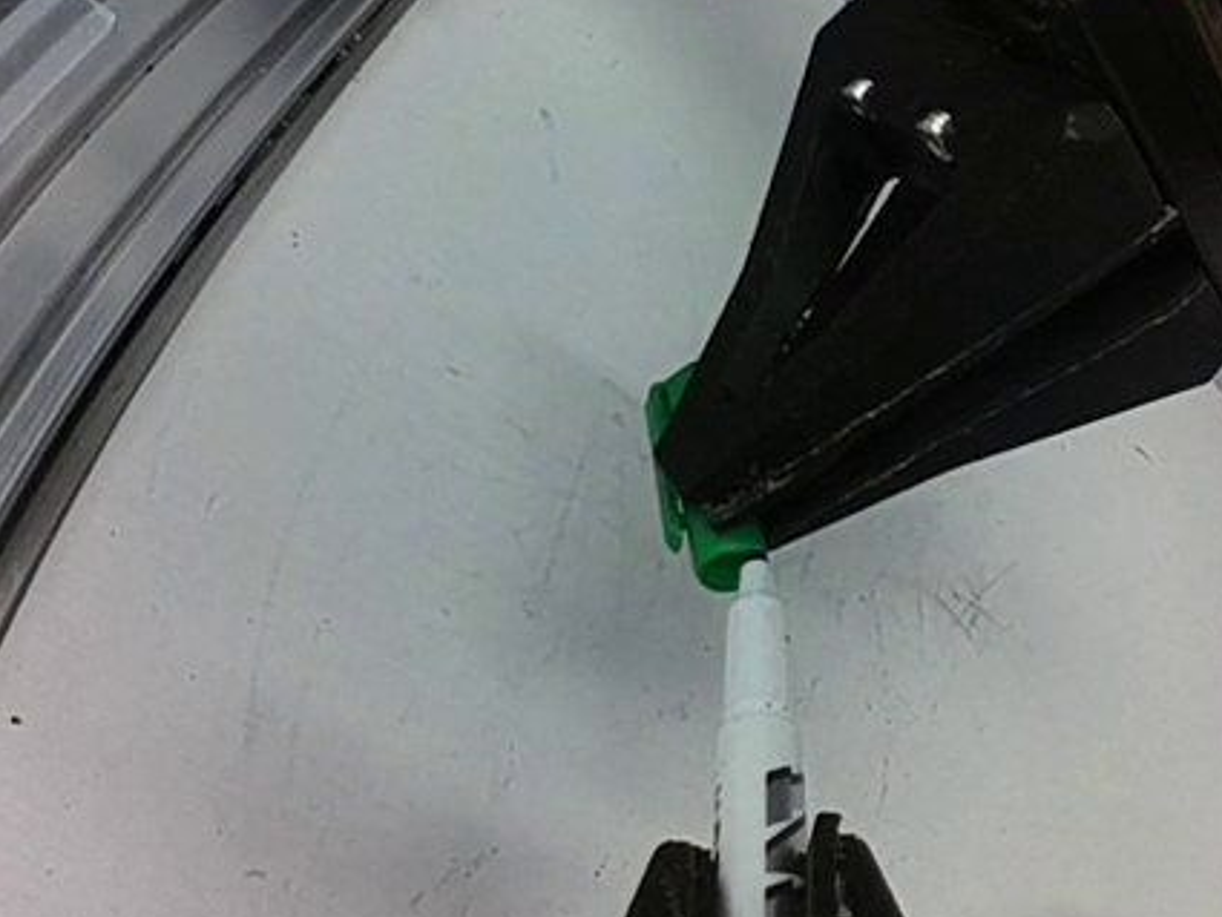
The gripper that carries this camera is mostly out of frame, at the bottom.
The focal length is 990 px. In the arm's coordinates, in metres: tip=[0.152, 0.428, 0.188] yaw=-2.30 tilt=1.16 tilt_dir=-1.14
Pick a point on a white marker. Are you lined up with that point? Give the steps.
White marker: pixel (760, 843)
Where the gripper would land if it went straight down: (776, 883)
Gap right in the picture ≈ -0.005 m
Gap up in the picture ≈ 0.005 m
Picture right, in the arm's axes = (cos(yaw), sin(yaw)) = (cos(-2.30), sin(-2.30)) = (-0.666, -0.746)
Picture up, in the arm's axes = (-sin(yaw), cos(yaw)) = (0.746, -0.666)
Move = gap right * picture right + gap up * picture up = -0.005 * (-0.666, -0.746) + 0.005 * (0.746, -0.666) = (0.007, 0.000) m
Goal = tip + move = (0.152, 0.428) + (0.007, 0.000) = (0.159, 0.428) m
Distance to move = sqrt(0.007^2 + 0.000^2) = 0.007 m
Lined up (within 0.02 m)? 0.007 < 0.02, so yes
